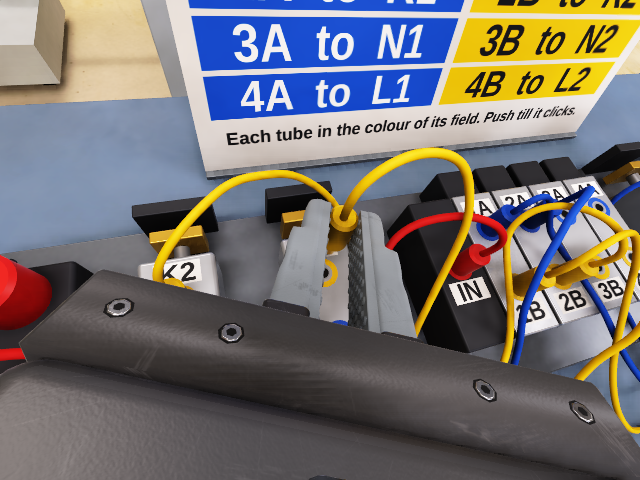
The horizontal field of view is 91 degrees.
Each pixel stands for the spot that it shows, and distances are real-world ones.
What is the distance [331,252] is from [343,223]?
0.033 m

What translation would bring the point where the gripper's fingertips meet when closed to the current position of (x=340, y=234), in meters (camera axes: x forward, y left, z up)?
(-0.009, 0.001, -0.005)

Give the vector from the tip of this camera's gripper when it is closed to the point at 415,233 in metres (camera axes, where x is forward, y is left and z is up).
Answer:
(0.069, -0.057, -0.003)

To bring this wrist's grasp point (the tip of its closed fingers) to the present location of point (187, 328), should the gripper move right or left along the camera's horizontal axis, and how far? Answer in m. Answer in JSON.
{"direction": "left", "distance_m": 0.034}

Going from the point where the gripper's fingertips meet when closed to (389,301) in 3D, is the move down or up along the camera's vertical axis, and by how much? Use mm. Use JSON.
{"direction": "down", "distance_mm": 27}

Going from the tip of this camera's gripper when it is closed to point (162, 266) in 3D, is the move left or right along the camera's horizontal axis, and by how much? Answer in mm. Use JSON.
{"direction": "left", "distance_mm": 78}

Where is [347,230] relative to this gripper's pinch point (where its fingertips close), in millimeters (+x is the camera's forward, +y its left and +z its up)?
(-11, -2, -4)

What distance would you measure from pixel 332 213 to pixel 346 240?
0.65 inches

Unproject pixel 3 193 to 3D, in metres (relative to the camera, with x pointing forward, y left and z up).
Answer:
(0.239, 0.241, 0.035)

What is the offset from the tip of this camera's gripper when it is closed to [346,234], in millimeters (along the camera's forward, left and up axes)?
(-8, -2, -5)

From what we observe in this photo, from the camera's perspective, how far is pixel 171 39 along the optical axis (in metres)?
0.567

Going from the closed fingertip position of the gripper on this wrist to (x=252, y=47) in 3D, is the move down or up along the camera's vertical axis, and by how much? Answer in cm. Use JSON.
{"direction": "up", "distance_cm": 12.3}

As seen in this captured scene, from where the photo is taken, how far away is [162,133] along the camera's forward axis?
0.934 ft

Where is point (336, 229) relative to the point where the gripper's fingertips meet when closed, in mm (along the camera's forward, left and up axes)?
(-11, 2, -3)

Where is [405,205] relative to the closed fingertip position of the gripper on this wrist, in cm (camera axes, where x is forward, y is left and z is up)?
(12.8, -6.6, 2.3)

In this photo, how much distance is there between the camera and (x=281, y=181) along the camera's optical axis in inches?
11.18

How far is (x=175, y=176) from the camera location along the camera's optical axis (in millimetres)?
269

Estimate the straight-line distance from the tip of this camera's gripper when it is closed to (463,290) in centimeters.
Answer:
10.5

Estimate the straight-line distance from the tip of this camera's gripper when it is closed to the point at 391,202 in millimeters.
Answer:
140
